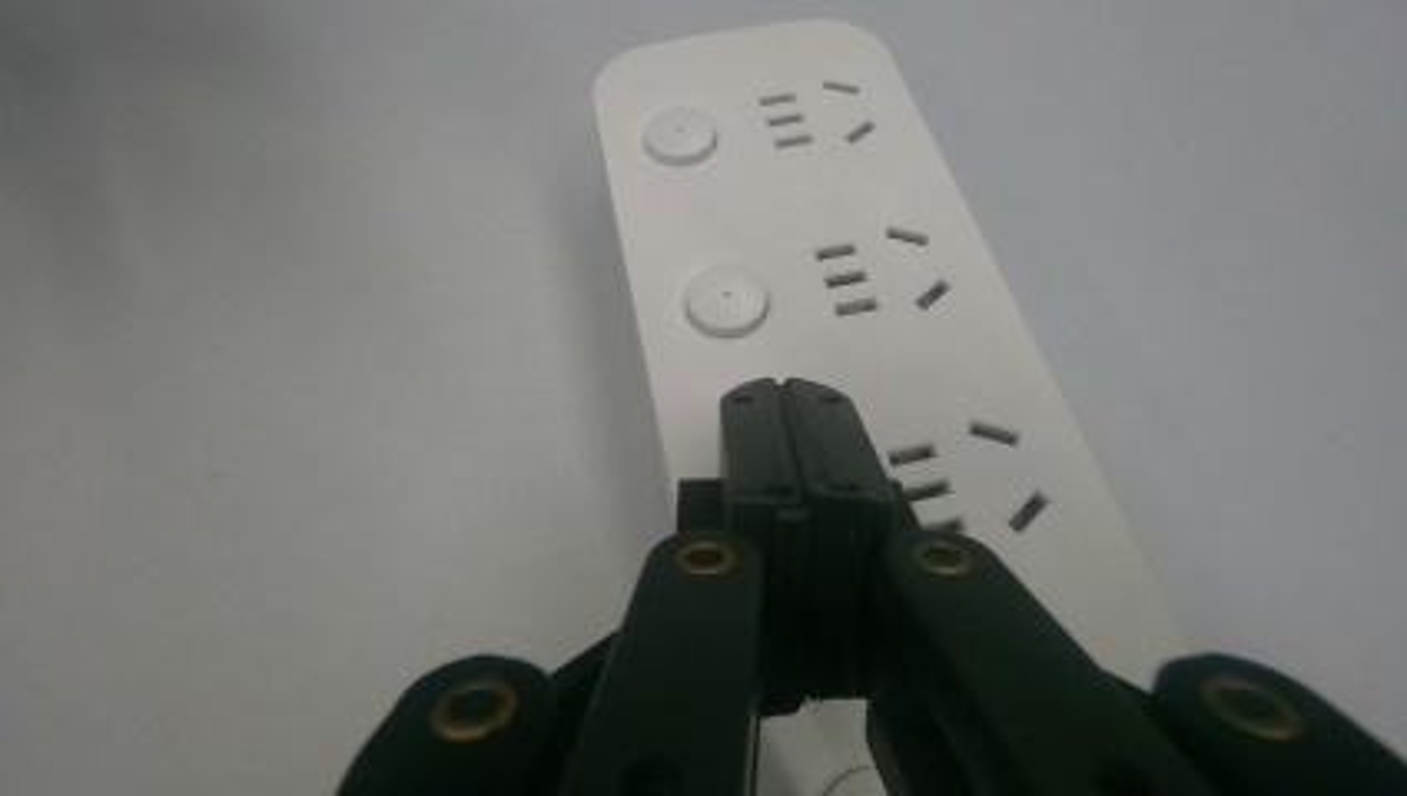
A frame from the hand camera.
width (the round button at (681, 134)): 1.4 cm
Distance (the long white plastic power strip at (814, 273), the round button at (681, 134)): 4.3 cm
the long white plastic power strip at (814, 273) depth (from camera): 13.3 cm
